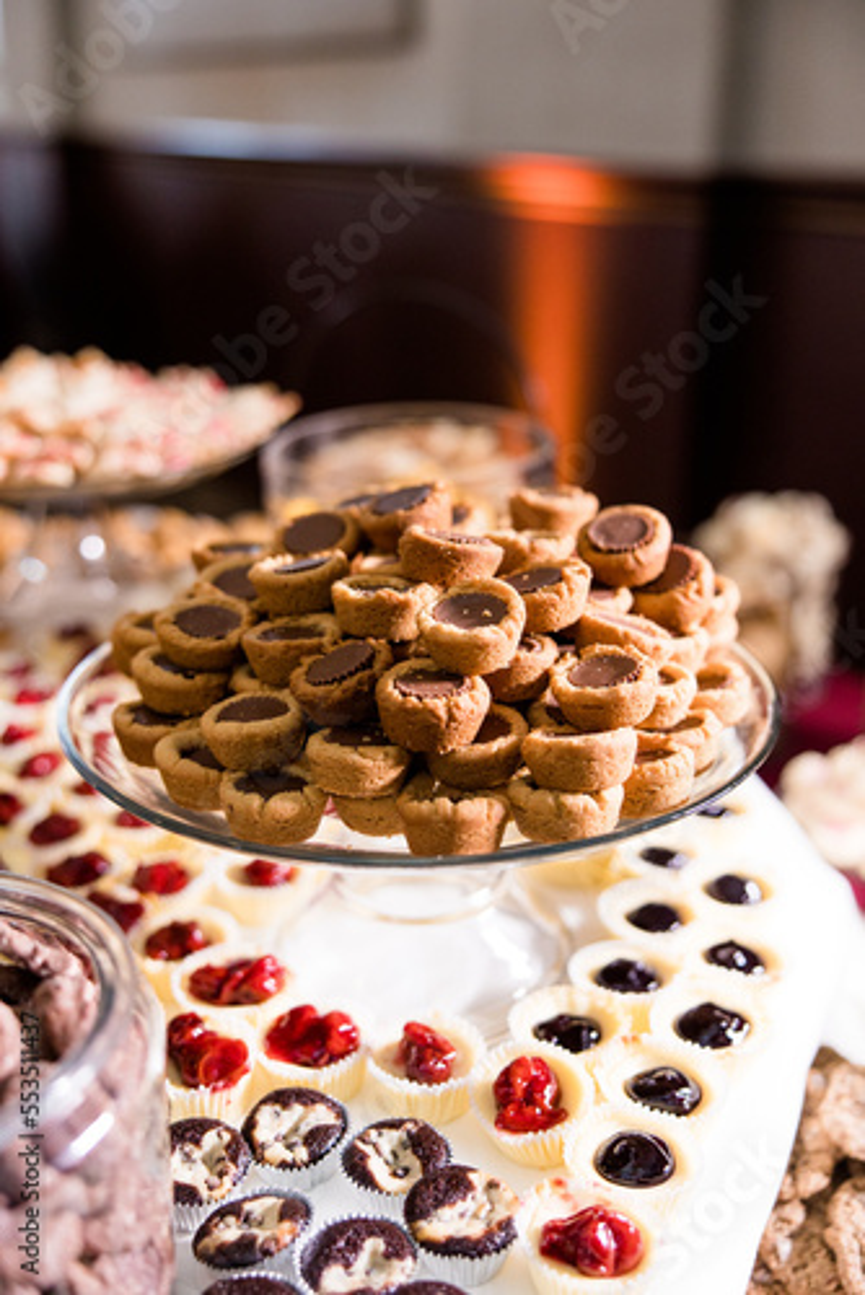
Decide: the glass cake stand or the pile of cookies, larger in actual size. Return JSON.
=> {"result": "glass cake stand"}
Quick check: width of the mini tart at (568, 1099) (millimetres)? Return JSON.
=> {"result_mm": 48}
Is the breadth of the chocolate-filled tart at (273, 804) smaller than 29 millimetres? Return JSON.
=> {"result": false}
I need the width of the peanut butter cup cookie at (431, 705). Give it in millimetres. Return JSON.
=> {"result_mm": 42}
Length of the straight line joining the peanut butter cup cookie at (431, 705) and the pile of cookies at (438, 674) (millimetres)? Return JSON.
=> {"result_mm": 27}
